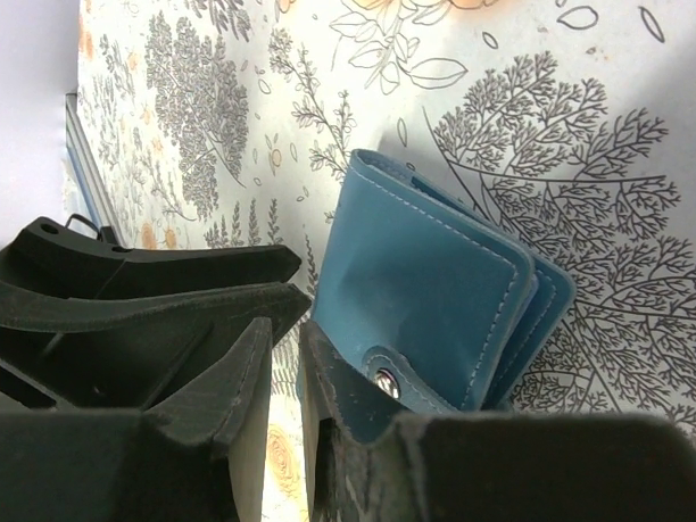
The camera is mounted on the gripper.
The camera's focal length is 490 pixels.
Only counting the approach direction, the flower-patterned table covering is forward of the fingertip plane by 2 centimeters.
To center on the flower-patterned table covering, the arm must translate right.
